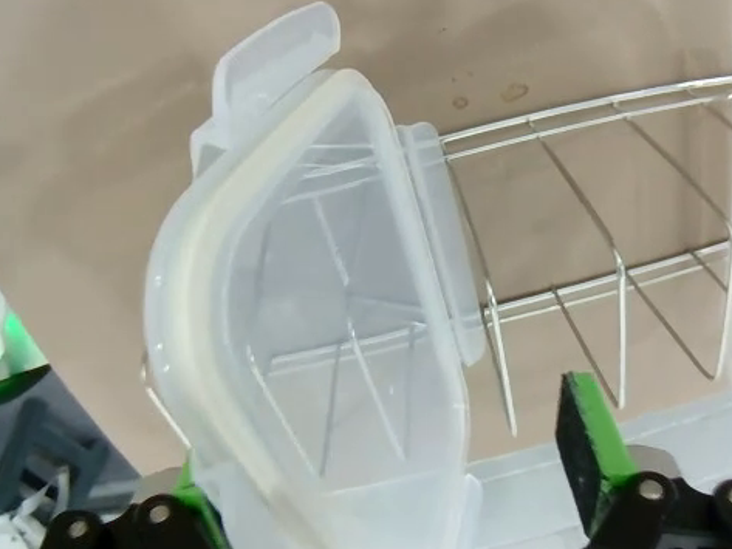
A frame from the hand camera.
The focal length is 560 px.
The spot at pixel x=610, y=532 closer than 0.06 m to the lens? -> Nope.
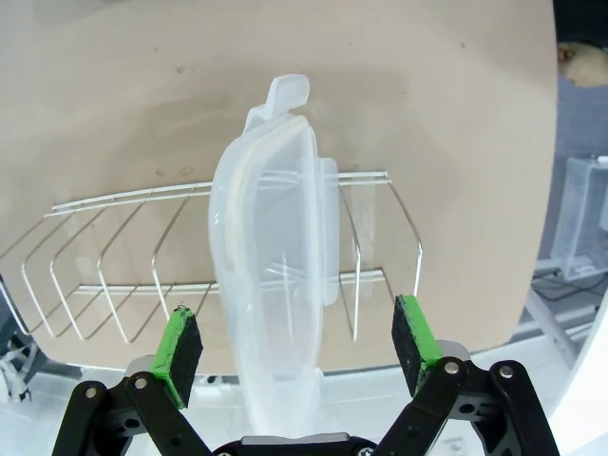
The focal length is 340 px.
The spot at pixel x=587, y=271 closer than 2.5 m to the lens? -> Yep.
